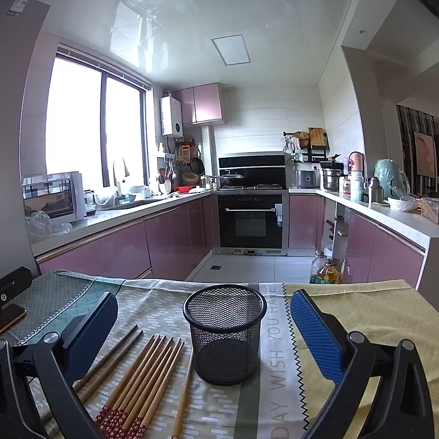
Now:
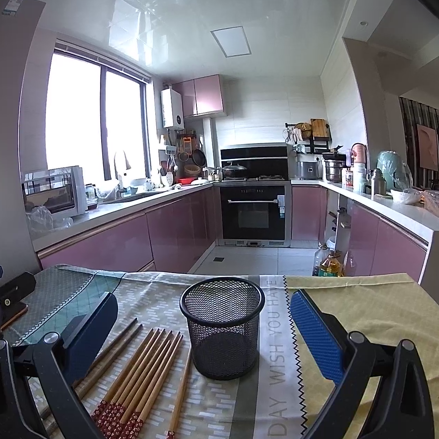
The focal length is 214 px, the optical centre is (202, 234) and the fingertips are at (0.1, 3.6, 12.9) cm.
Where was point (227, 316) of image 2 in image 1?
[229, 323]
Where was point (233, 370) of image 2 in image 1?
[234, 375]
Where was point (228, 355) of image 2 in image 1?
[230, 361]
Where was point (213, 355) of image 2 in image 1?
[215, 361]
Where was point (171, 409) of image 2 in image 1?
[174, 414]
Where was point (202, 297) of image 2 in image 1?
[204, 304]
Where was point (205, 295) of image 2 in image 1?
[207, 302]
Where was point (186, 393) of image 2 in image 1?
[188, 398]
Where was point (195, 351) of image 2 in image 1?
[197, 357]
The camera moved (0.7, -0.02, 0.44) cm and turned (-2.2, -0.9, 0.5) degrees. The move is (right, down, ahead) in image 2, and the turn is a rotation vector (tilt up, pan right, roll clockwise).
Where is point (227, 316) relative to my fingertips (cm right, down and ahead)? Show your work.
In image 1: (229, 323)
Lens distortion: small
Corrected for the turn = (229, 323) rotated by (2.2, 0.9, -0.5) degrees = (233, 313)
Shift in x = 233 − 227 = 6 px, too small to triangulate
Depth ≈ 23.2 cm
Right of the camera ≈ 2.9 cm
Down from the camera ≈ 9.4 cm
From the fingertips = (right, down, depth) − fingertips = (2.9, 9.4, 23.2) − (0.1, 3.6, 12.9) = (2.8, 5.8, 10.3) cm
Would the fingertips close on that exact spot? no
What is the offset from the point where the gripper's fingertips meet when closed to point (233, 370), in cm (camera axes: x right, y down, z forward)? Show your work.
In image 1: (234, 375)
Lens distortion: too large to triangulate
Depth ≈ 20.2 cm
Right of the camera ≈ 3.4 cm
Down from the camera ≈ 15.1 cm
From the fingertips = (right, down, depth) − fingertips = (3.4, 15.1, 20.2) − (0.1, 3.6, 12.9) = (3.3, 11.5, 7.3) cm
Would the fingertips close on that exact spot? no
